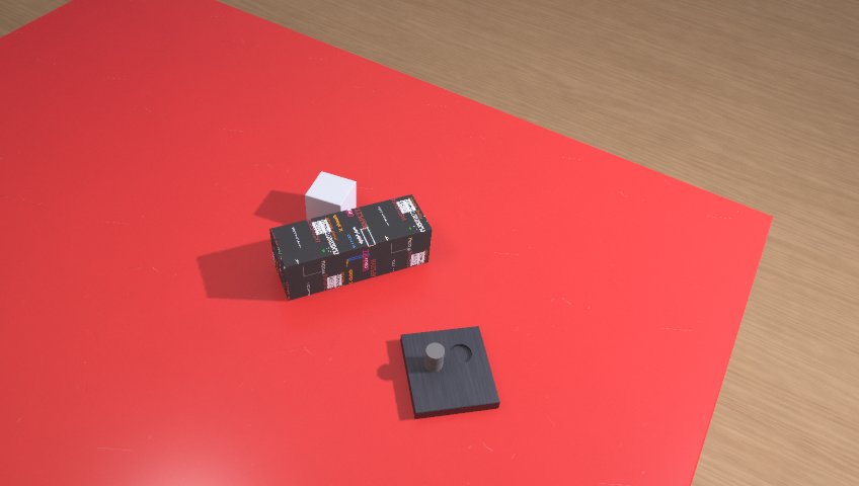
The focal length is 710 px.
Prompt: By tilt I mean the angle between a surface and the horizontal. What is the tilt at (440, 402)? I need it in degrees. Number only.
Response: 0

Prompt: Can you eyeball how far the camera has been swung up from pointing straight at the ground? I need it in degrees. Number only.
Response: 42

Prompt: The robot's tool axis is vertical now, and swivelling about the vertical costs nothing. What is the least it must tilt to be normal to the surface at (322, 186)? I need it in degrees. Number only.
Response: 0

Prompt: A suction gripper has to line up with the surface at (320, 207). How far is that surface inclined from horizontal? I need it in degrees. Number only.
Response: 90

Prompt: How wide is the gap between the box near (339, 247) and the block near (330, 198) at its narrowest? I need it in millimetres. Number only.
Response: 19

